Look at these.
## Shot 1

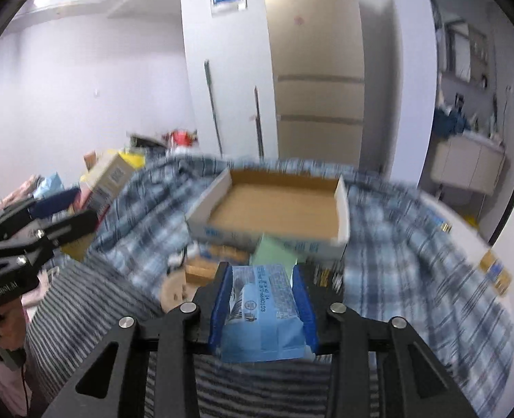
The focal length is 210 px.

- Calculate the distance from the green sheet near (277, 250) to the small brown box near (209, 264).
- About 9 cm
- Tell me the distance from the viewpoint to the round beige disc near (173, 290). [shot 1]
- About 23 cm
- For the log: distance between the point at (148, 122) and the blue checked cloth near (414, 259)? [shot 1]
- About 342 cm
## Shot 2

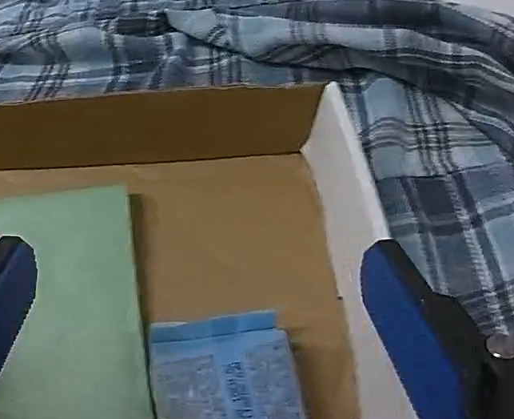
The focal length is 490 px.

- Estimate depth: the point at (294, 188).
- About 20 cm
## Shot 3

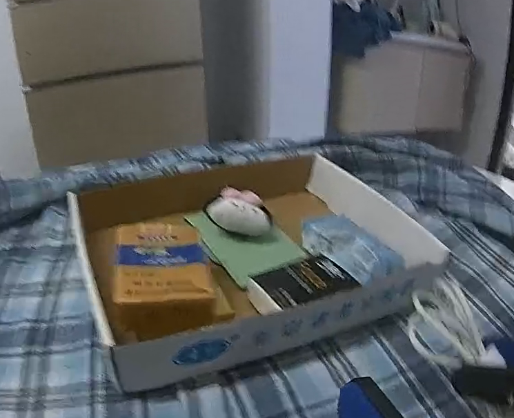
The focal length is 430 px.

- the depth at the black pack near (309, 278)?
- About 28 cm
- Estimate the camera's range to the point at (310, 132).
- About 156 cm
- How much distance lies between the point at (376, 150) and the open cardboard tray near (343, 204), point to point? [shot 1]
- About 151 cm
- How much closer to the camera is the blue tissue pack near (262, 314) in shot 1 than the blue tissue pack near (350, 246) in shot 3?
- 22 cm
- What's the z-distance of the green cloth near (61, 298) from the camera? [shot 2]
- About 16 cm
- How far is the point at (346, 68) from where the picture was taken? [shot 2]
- About 23 cm
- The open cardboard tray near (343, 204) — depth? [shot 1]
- About 34 cm
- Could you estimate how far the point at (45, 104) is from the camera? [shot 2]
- About 17 cm
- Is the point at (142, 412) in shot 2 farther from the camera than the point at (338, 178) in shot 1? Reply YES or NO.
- NO
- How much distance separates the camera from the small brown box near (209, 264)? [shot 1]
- About 24 cm
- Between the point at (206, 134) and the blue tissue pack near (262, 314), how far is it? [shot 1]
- About 209 cm
